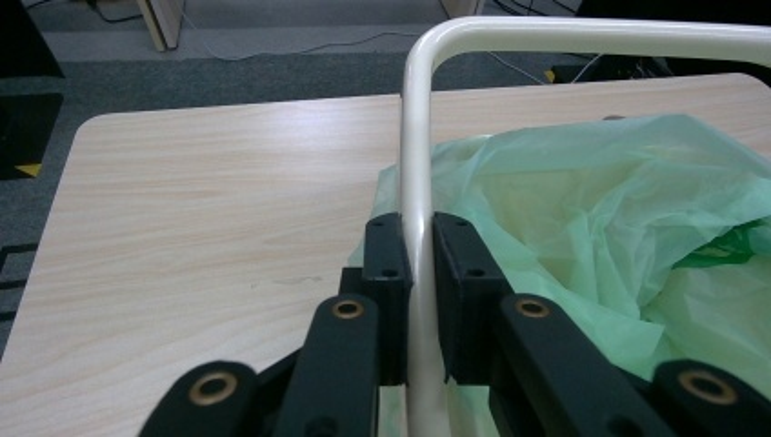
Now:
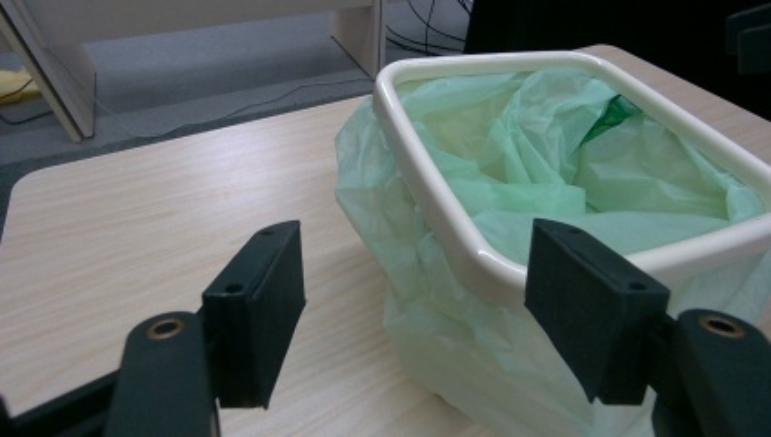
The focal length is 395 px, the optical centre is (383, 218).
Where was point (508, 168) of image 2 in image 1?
[575, 275]
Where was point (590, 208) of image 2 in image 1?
[662, 338]
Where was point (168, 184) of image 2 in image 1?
[218, 159]
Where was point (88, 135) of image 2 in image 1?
[171, 46]
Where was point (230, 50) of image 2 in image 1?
out of view
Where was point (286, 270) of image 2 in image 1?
on the gripper
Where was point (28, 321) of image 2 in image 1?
[66, 281]
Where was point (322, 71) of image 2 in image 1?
[410, 20]
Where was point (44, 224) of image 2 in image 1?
[97, 178]
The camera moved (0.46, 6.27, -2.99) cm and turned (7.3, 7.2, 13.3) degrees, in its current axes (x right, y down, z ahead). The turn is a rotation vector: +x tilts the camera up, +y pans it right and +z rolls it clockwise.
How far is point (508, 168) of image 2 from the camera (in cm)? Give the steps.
In image 1: (575, 275)
Lens distortion: small
Corrected for the turn = (575, 275) rotated by (-7.3, -7.2, -13.3) degrees = (533, 284)
Disparity in y = 284 - 168 = 116 px
Pixels from centre = 284 - 218 = 66 px
Depth = (focal length * move down - pixels from centre * move ahead) / disparity = (395 * 6.27 - 66 * (-2.99)) / 116 = (2476.65 - (-197.34)) / 116 = 2673.99 / 116 = 23.1 cm
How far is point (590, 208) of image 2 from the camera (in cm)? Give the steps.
In image 1: (662, 338)
Lens distortion: small
Corrected for the turn = (662, 338) rotated by (-7.3, -7.2, -13.3) degrees = (626, 322)
Disparity in y = 322 - 208 = 114 px
Pixels from centre = 322 - 218 = 104 px
Depth = (focal length * move down - pixels from centre * move ahead) / disparity = (395 * 6.27 - 104 * (-2.99)) / 114 = (2476.65 - (-310.96)) / 114 = 2787.61 / 114 = 24.5 cm
